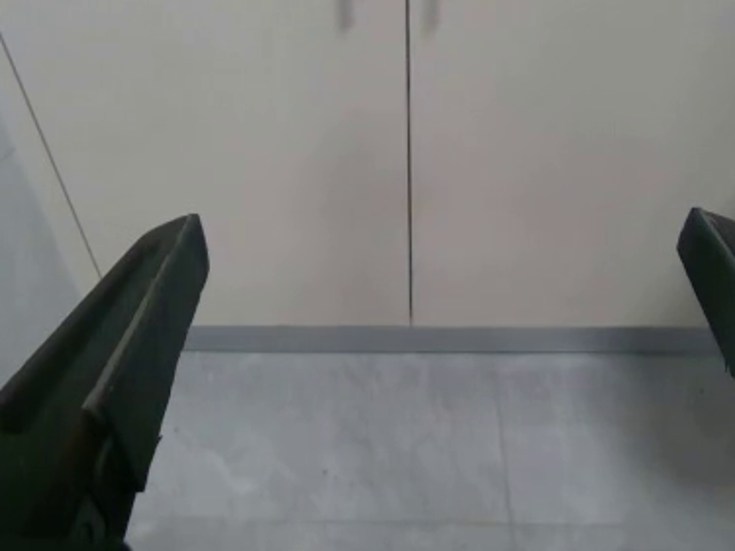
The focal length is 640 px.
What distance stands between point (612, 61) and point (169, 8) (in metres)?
0.456

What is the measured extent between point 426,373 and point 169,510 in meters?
0.416

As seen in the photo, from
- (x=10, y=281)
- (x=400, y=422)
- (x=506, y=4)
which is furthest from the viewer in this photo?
(x=400, y=422)

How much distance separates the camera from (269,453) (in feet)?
3.026

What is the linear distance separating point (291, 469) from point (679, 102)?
0.675 m

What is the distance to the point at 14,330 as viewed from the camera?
30.30 inches

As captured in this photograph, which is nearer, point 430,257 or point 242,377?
point 430,257

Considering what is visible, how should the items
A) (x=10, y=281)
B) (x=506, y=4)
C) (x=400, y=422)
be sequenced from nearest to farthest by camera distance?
1. (x=506, y=4)
2. (x=10, y=281)
3. (x=400, y=422)

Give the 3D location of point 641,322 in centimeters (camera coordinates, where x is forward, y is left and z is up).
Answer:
(90.4, -39.3, -6.7)

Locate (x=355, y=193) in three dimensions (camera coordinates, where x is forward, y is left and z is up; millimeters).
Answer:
(784, 14, 101)

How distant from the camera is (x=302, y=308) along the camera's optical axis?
3.019 feet

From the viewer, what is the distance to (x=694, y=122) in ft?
2.271

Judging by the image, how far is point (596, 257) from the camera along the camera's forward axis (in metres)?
0.829

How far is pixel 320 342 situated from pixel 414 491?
288mm

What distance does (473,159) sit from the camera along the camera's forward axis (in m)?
0.742

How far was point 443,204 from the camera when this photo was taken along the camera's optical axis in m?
0.788

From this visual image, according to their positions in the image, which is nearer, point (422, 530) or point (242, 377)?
point (422, 530)

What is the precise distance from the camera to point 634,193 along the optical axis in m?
0.759

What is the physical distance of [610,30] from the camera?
63.1 centimetres

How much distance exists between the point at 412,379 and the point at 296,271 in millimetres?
273

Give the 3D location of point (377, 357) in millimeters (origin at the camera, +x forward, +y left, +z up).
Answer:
(1050, -16, -132)

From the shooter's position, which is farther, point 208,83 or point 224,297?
point 224,297

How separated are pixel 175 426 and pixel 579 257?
623mm
